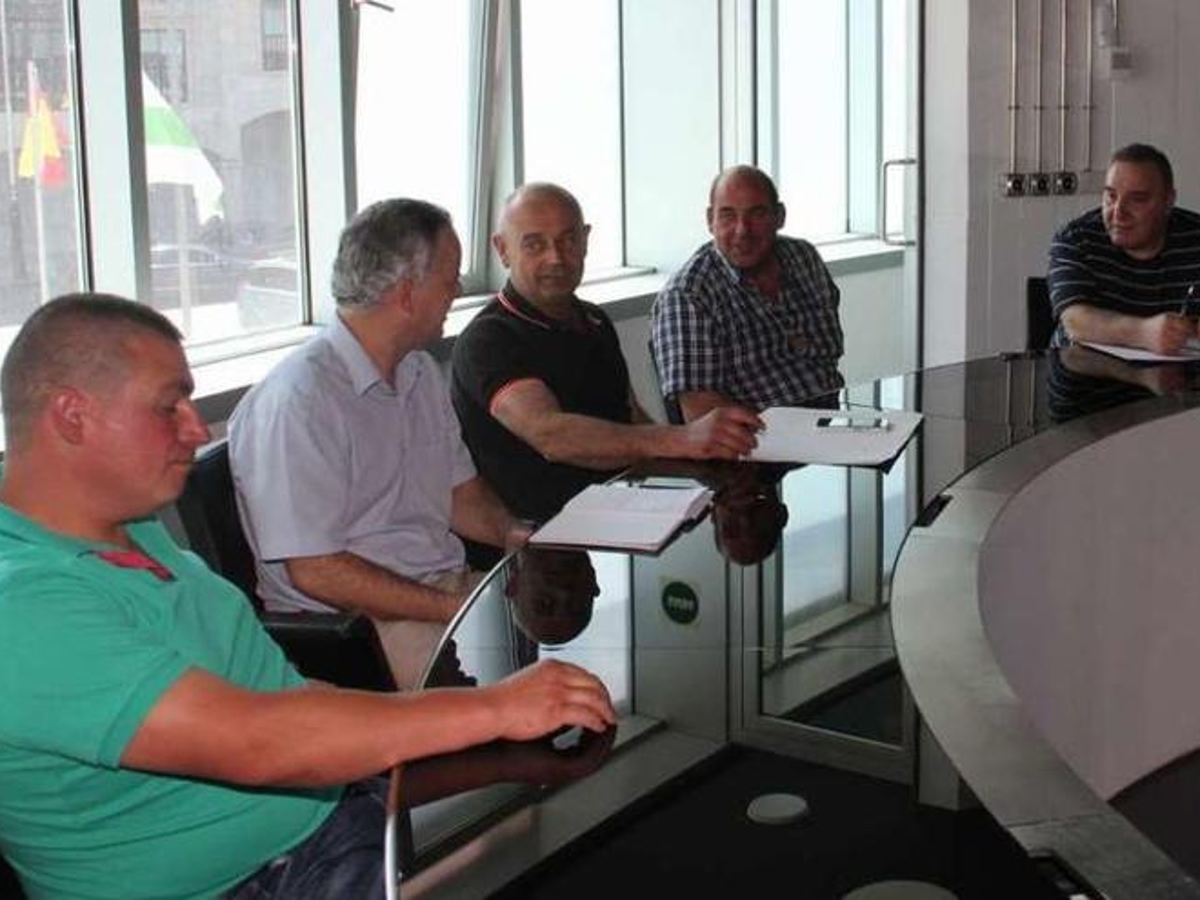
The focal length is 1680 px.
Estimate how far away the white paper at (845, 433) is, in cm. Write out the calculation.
Edge pixels: (757, 433), (911, 439)
Real span ≈ 27.3 cm
Span in the image = √((911 - 757)² + (439 - 433)²) = 154 px
Depth = focal length · real span / span in the image = 1680 · 27.3 / 154 = 297.8 cm
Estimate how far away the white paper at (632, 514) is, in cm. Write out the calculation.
Edge pixels: (528, 541), (712, 493)
Real span ≈ 27.6 cm
Span in the image = √((712 - 528)² + (541 - 493)²) = 190 px
Depth = focal length · real span / span in the image = 1680 · 27.6 / 190 = 244.0 cm
